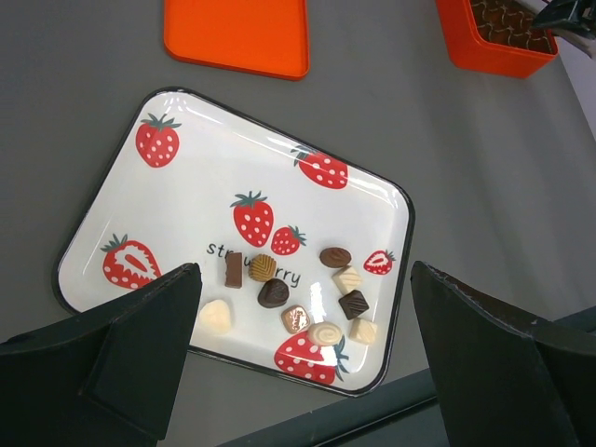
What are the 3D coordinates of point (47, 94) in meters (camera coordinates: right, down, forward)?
(-0.266, -0.135, 0.375)

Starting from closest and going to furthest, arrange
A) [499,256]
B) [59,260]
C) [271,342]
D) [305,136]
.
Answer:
[59,260], [271,342], [305,136], [499,256]

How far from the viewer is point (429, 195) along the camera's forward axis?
1.668ft

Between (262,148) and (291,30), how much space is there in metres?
0.192

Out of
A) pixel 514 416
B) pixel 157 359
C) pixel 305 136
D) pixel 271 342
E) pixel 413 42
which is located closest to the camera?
pixel 514 416

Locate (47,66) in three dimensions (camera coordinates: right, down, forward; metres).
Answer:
(-0.272, -0.168, 0.382)

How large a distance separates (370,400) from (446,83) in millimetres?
486

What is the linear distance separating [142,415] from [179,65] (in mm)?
427

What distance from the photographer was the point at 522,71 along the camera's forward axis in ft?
2.070

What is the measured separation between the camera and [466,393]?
9.8cm

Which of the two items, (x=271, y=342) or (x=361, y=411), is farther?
(x=361, y=411)

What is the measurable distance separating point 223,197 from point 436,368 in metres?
0.326

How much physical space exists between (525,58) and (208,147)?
1.784 ft

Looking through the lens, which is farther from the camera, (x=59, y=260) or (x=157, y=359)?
(x=59, y=260)

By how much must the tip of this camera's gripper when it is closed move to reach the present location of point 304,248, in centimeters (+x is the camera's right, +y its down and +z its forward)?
(0.2, 0.9, 27.5)

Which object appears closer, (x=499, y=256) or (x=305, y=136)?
(x=305, y=136)

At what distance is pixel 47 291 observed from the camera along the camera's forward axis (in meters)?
0.331

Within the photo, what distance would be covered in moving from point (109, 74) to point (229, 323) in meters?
0.304

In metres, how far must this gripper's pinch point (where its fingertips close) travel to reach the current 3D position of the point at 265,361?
0.256

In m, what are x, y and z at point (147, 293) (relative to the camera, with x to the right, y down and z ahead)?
(-0.046, 0.020, 0.106)

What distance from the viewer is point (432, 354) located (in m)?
0.124

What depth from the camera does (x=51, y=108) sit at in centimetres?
37.3

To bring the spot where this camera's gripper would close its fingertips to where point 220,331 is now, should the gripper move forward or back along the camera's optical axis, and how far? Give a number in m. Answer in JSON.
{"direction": "forward", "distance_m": 0.207}

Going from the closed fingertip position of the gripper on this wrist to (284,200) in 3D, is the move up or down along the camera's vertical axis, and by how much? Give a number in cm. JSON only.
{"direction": "up", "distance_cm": 4.7}

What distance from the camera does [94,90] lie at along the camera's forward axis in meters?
0.392

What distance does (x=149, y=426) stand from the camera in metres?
0.102

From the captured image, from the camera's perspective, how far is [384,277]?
1.468ft
